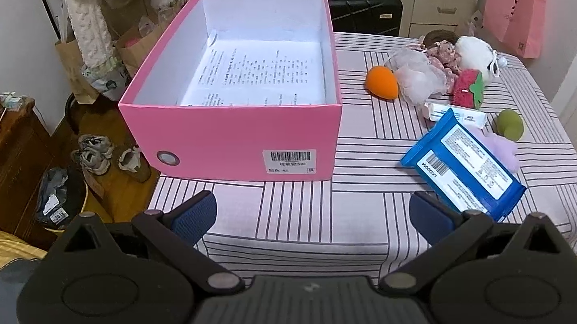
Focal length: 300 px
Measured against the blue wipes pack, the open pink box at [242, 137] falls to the left in the image.
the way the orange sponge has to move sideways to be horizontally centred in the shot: left.
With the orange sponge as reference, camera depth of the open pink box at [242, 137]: closer.
